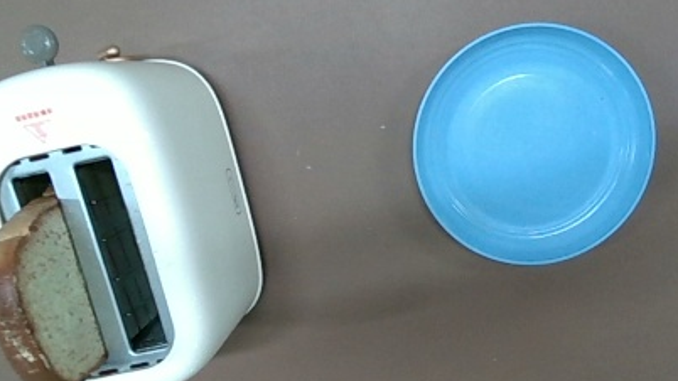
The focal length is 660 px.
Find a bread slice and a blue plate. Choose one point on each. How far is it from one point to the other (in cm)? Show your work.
Bread slice: pixel (32, 287), depth ≈ 36.5 cm
Blue plate: pixel (535, 139), depth ≈ 55.3 cm
Gap across the image ≈ 33.8 cm
Depth gap = 55.3 − 36.5 = 18.8 cm
Straight-line distance = √(gap across the image² + depth gap²) = √(33.8² + 18.8²) = 38.7 cm
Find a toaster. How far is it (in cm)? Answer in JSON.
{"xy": [127, 135], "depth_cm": 40.3}
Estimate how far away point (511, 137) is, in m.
0.55
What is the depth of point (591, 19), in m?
0.54
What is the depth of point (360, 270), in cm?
58.5
